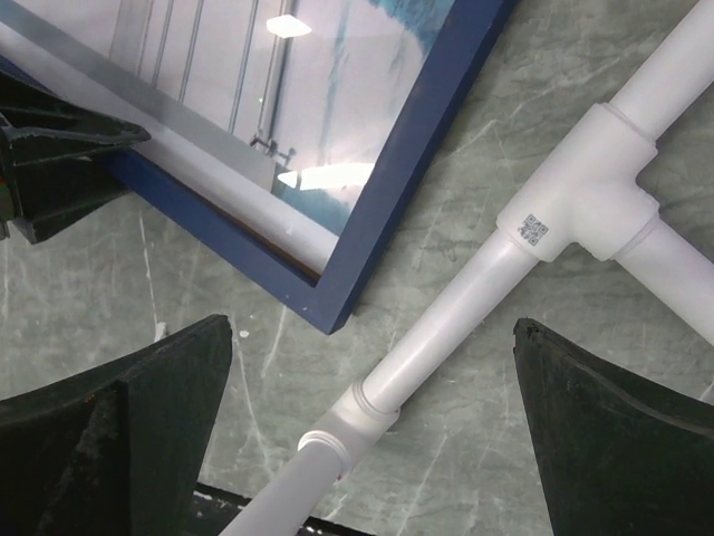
Estimate the distance between the camera and the white pipe stand at (577, 179). I need it in inches. Tell me briefly.
It's 8 inches away.
For this image, determine the depth of pixel (389, 324). I need it in inches. Tell me briefly.
Pixel (389, 324) sits about 11 inches away.
Need the farther of pixel (626, 436) and pixel (273, 343) from the camera. Tell me briefly.
Pixel (273, 343) is further away.
Range to pixel (88, 32) (inches)? Tell me briefly.
About 13 inches.
Estimate the true distance between pixel (273, 343) and the white pipe stand at (577, 179). I need it in inches. Tell me briefly.
Straight line: 9 inches.
